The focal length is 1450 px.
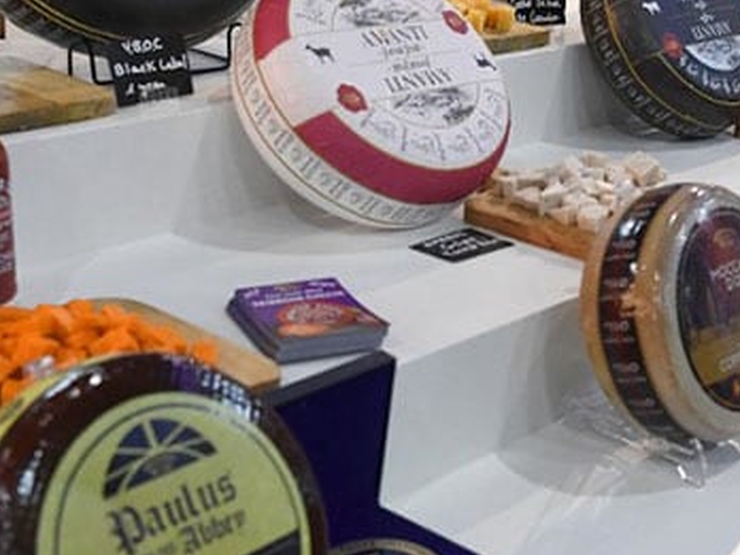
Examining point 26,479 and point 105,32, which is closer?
point 26,479

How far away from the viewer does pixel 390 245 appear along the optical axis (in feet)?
6.17

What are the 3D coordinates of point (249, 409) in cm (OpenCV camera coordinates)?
(-9, 10, 108)

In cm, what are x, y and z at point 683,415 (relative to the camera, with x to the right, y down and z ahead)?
(34, 15, 155)

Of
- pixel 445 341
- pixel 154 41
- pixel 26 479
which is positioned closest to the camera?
pixel 26 479

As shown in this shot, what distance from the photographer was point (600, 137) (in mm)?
2451

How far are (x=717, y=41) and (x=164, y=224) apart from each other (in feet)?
3.39

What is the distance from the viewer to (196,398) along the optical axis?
1.04 meters

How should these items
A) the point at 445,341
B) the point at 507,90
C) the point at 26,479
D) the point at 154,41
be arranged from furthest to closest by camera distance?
1. the point at 507,90
2. the point at 154,41
3. the point at 445,341
4. the point at 26,479

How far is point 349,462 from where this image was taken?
1465 mm

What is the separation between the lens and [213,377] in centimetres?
107

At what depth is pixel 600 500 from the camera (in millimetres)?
1558

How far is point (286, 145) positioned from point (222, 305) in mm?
271

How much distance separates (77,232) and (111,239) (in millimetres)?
53

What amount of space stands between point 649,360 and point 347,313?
1.06ft

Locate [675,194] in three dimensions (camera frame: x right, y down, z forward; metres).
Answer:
(0.33, -0.09, 1.57)

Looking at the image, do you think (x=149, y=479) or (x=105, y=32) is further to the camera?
(x=105, y=32)

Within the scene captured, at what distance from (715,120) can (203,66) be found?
2.82 ft

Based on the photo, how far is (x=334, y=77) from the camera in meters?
1.82

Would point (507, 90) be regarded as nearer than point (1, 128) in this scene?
No

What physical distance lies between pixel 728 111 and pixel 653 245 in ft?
3.05

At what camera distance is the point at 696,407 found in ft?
5.05

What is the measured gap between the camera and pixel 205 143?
1.90 metres
